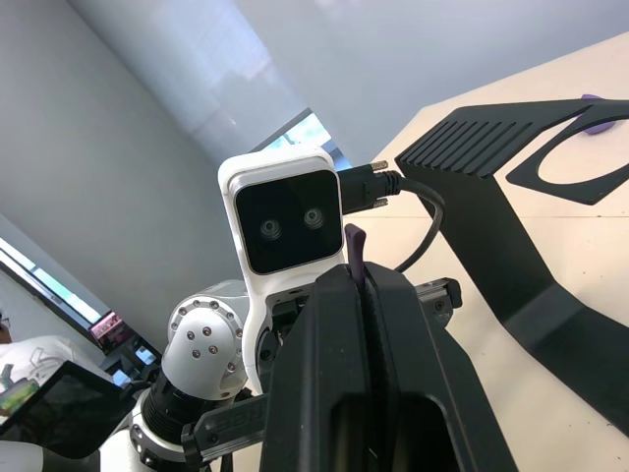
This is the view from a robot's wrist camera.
What's the z-distance of the point at (518, 358) from the camera? I need it in centimeters. 26.9 cm
What's the z-distance of the point at (475, 345) from the camera? I need it in centimeters. 30.0 cm
What's the z-distance of the point at (291, 230) from the camera? I need it in centimeters. 15.3 cm
What's the z-distance of the point at (281, 166) from the camera? I need it in centimeters. 14.5 cm
What's the z-distance of the point at (590, 102) from the camera? I need it in centimeters. 11.0 cm
What's the z-distance of the point at (305, 156) from the camera? I need it in centimeters. 14.7 cm
At what distance from the camera does the point at (294, 257) appear? I need it in centimeters. 15.9 cm
